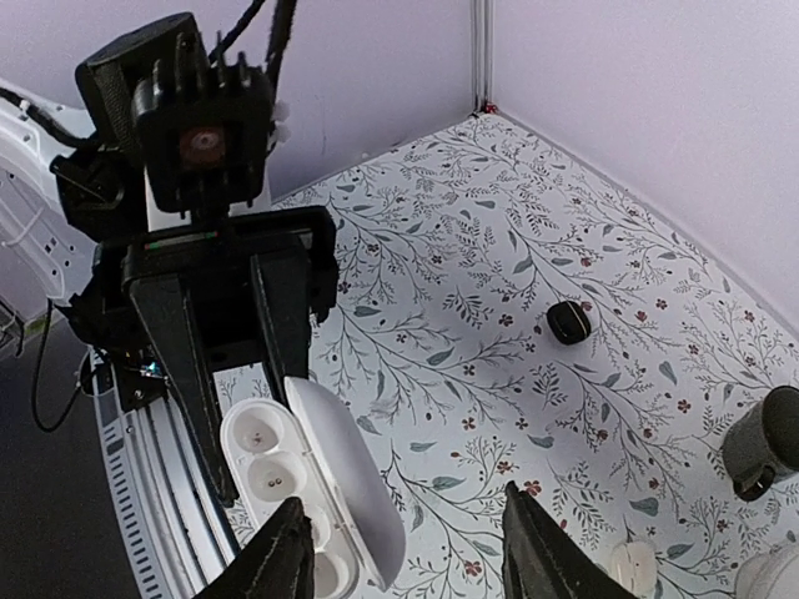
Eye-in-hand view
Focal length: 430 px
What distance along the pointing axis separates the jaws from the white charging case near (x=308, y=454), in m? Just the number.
0.020
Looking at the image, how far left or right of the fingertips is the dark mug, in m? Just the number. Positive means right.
0.336
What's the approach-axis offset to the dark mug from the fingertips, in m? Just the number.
0.149
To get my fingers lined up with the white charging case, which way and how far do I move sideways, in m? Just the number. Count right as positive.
-0.027
